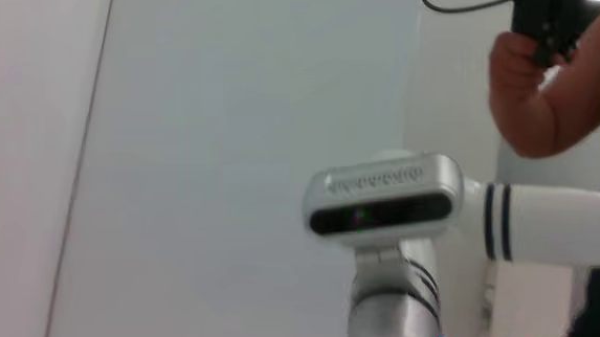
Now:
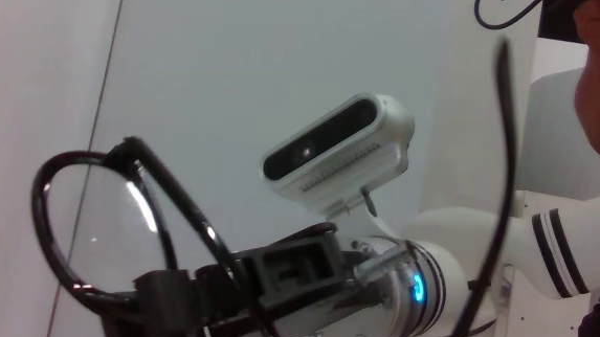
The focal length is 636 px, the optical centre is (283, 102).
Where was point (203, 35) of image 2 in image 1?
[181, 81]
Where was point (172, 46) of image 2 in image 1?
[151, 92]
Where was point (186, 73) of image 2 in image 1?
[166, 118]
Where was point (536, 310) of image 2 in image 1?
[516, 328]
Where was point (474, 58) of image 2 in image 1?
[448, 82]
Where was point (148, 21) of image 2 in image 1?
[128, 69]
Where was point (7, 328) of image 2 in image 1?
out of view
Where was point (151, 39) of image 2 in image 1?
[131, 86]
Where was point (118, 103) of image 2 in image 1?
[101, 148]
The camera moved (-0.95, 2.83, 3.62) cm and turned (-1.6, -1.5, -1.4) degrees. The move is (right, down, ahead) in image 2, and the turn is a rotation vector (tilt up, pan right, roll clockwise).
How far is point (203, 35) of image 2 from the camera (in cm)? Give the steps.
Same point in image 1: (181, 81)
Lens distortion: small
Corrected for the turn = (181, 81) rotated by (1.6, 1.5, 1.4) degrees = (199, 61)
Disparity in y = 61 - 35 = 26 px
Pixels from centre = 61 - 102 = -41 px
Depth = (focal length * move down - pixels from centre * move ahead) / disparity = (636 * 2.83 - (-41) * 3.62) / 26 = (1799.88 - (-148.42)) / 26 = 1948.3 / 26 = 74.9 cm
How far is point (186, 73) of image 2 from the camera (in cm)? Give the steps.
Same point in image 1: (166, 118)
Lens distortion: small
Corrected for the turn = (166, 118) rotated by (1.6, 1.5, 1.4) degrees = (183, 98)
Disparity in y = 98 - 73 = 25 px
Pixels from centre = 98 - 102 = -4 px
Depth = (focal length * move down - pixels from centre * move ahead) / disparity = (636 * 2.83 - (-4) * 3.62) / 25 = (1799.88 - (-14.48)) / 25 = 1814.36 / 25 = 72.6 cm
